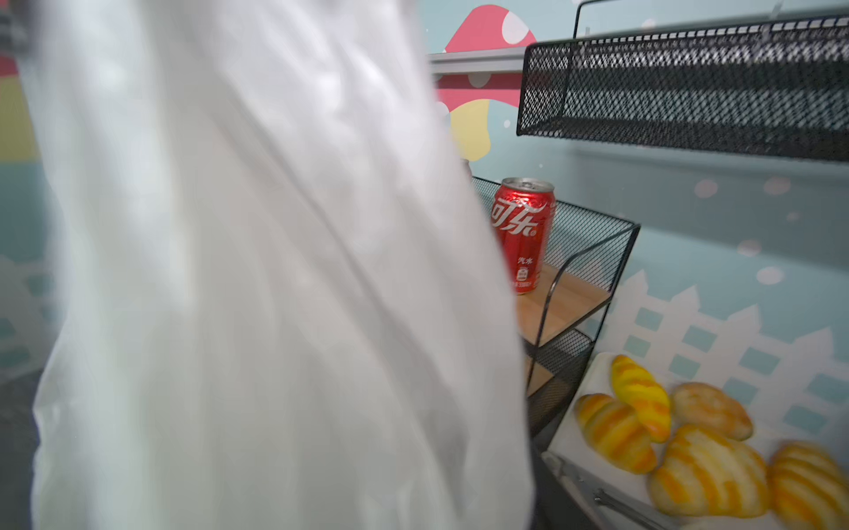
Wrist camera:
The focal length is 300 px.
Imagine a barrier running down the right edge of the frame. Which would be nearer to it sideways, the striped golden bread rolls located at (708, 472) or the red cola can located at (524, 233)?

the striped golden bread rolls

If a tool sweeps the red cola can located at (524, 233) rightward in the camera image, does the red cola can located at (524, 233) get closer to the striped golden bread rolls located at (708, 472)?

yes

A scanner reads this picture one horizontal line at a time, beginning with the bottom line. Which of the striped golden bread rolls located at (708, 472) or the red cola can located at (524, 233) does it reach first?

the striped golden bread rolls

